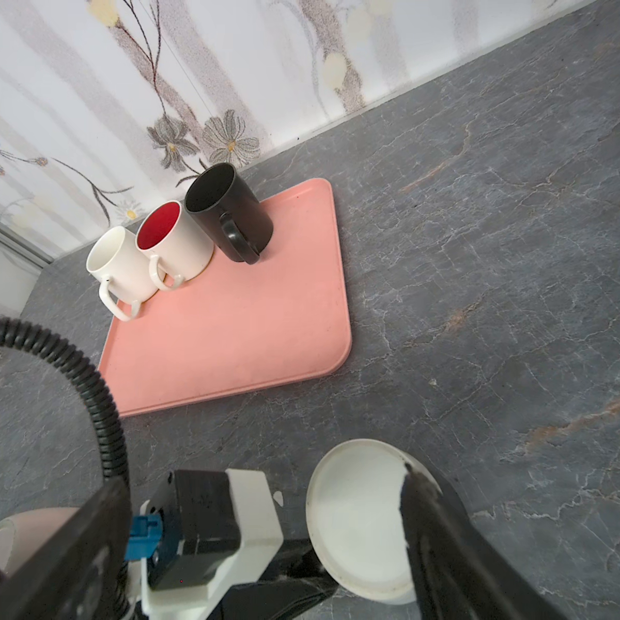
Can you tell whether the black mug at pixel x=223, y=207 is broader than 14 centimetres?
Nope
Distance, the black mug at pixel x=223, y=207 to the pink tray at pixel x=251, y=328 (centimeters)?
Approx. 13.8 centimetres
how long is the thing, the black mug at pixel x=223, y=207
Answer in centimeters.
Approx. 12.4 centimetres
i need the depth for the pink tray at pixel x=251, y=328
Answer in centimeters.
Approx. 41.8 centimetres
